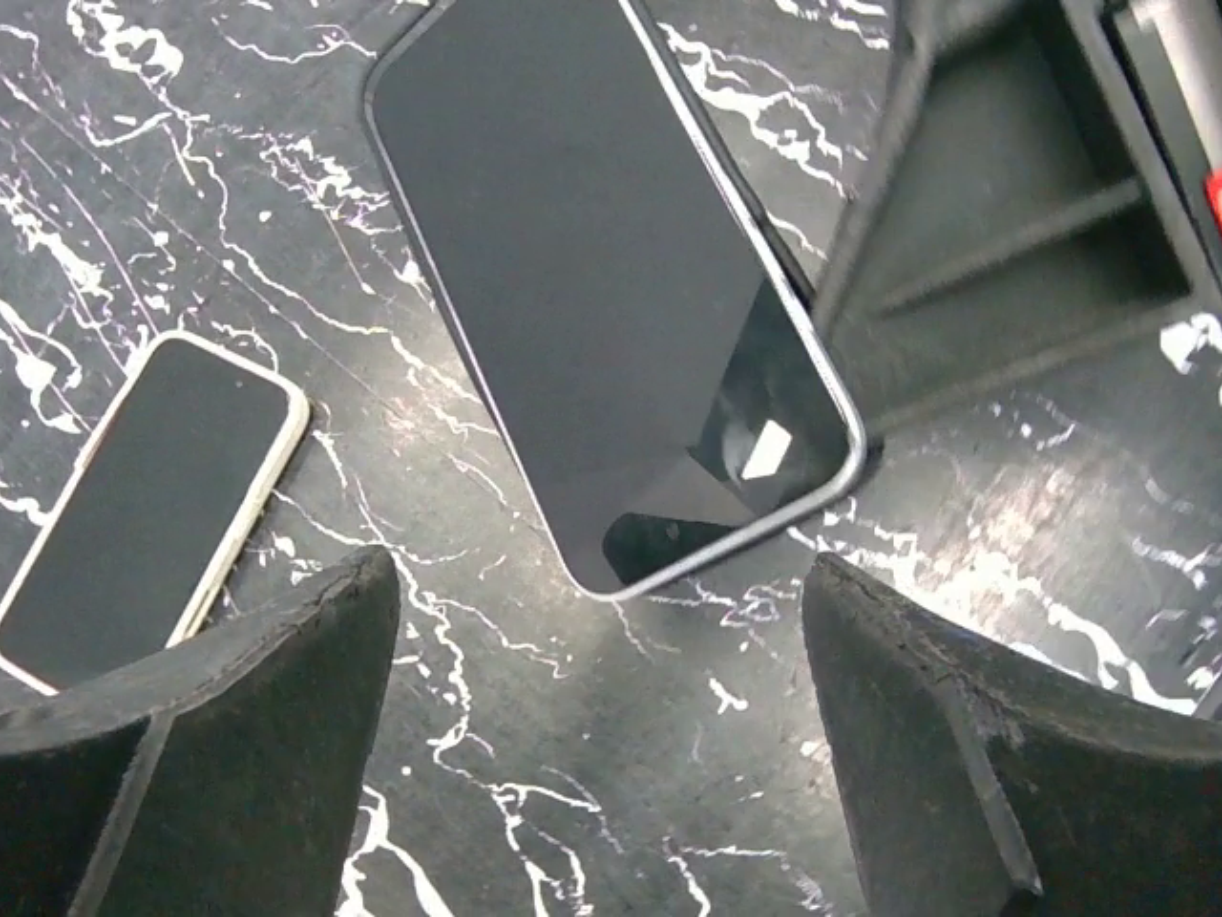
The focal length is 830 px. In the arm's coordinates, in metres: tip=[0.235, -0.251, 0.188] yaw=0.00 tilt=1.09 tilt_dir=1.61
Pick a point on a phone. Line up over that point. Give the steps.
Phone: pixel (663, 392)
Going straight down, the gripper lands at: (612, 578)
Error right in the picture ≈ 0.012 m
Error up in the picture ≈ 0.038 m
Picture right, in the arm's axes = (cos(yaw), sin(yaw)) = (cos(0.00), sin(0.00)) = (1.000, 0.000)
Picture up, in the arm's axes = (-sin(yaw), cos(yaw)) = (0.000, 1.000)
Move = error right * picture right + error up * picture up = 0.012 * (1.000, 0.000) + 0.038 * (0.000, 1.000) = (0.012, 0.038) m
Goal = tip + move = (0.235, -0.251) + (0.012, 0.038) = (0.247, -0.213) m
Distance to move = sqrt(0.012^2 + 0.038^2) = 0.040 m
Lined up before moving (within 0.02 m)? 0.040 >= 0.02, so no
